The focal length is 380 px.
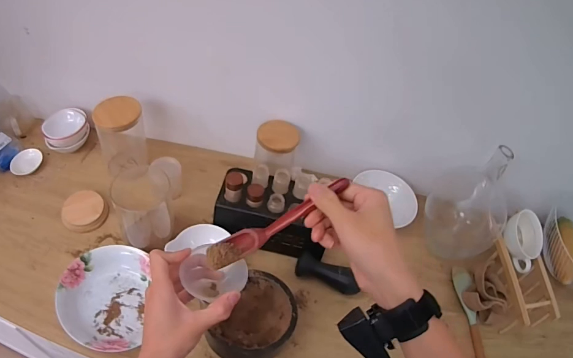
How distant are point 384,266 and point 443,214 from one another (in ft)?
1.496

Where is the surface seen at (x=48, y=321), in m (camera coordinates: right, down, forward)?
(-0.391, 0.245, 0.509)

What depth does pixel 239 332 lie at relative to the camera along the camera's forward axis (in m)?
0.500

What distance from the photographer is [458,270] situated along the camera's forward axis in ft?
2.307

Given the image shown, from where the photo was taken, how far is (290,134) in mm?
738

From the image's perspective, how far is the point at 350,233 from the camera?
1.108 feet

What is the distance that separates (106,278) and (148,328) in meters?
0.296

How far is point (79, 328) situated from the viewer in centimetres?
50.5

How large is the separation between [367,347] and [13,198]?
762mm

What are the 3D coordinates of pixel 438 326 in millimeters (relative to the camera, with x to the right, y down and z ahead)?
(142, 130, 303)

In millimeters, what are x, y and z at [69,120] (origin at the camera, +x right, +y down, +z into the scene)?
(-497, -139, 762)

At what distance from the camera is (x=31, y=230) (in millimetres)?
622

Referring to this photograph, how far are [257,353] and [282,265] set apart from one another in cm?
19.9

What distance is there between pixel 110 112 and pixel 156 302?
44.8cm

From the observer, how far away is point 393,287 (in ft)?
1.030

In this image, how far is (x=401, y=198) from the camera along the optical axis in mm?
765

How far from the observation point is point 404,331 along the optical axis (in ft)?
1.006
